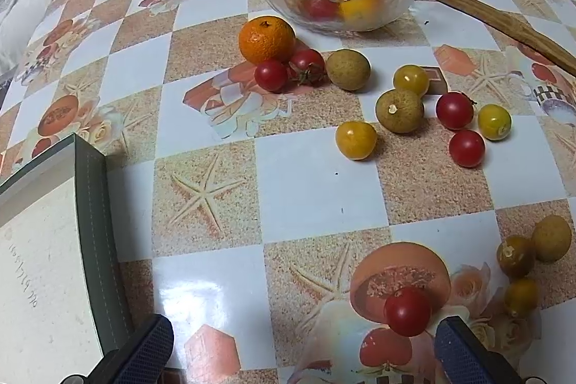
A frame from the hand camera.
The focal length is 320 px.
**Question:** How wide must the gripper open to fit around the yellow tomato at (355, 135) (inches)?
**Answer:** 0.8 in

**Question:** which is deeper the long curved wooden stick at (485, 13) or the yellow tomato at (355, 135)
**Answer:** the long curved wooden stick

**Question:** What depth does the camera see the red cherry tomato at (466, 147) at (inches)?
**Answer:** 5.9 in

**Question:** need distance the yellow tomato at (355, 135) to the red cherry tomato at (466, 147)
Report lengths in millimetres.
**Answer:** 62 mm

